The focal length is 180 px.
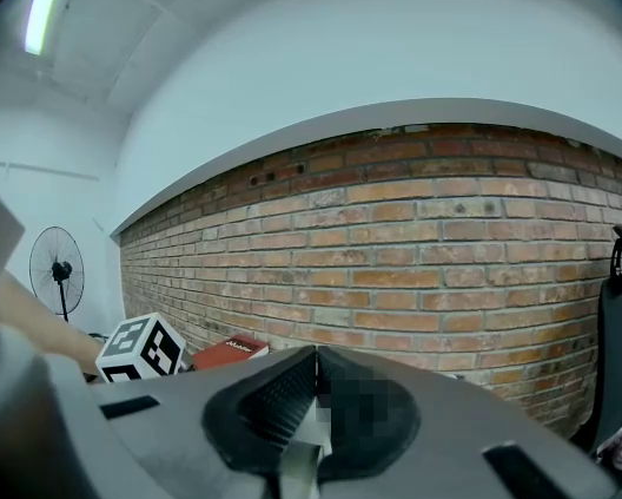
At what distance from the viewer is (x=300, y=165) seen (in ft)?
1.777

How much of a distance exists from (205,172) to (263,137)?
1.047 feet

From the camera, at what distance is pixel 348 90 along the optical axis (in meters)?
0.336

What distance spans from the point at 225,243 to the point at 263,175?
302mm

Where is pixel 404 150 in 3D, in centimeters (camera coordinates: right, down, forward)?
(25.1, -27.1, 41.2)

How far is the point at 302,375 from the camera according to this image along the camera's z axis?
0.090 meters

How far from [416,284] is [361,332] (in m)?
0.195

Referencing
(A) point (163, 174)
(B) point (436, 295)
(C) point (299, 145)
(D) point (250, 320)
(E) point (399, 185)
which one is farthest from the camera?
(A) point (163, 174)

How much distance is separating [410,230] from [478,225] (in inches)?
7.01

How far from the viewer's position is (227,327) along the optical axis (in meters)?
0.666

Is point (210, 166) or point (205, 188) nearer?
point (210, 166)

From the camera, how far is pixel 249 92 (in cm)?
46.3

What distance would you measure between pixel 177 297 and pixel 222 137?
2.791 ft

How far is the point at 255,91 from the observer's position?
453mm

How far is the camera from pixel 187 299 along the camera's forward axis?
2.620 ft

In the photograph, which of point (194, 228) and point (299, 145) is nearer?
point (299, 145)

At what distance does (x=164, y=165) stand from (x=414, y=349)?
4.031 feet

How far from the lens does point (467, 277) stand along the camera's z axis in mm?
343

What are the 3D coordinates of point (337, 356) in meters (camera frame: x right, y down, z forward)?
(0.014, 0.061, 0.091)

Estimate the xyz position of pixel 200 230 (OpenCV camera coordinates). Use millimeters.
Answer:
(-507, -87, 753)

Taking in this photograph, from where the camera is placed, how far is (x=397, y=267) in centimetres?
41.8

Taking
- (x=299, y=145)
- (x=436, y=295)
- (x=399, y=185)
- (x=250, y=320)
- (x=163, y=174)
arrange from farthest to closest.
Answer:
1. (x=163, y=174)
2. (x=250, y=320)
3. (x=299, y=145)
4. (x=399, y=185)
5. (x=436, y=295)
